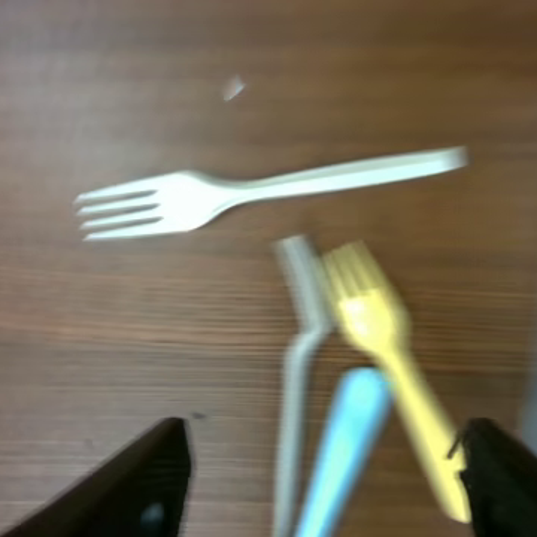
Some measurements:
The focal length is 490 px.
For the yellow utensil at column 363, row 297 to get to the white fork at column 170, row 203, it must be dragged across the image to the left.
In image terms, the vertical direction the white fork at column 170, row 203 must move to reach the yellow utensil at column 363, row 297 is down.
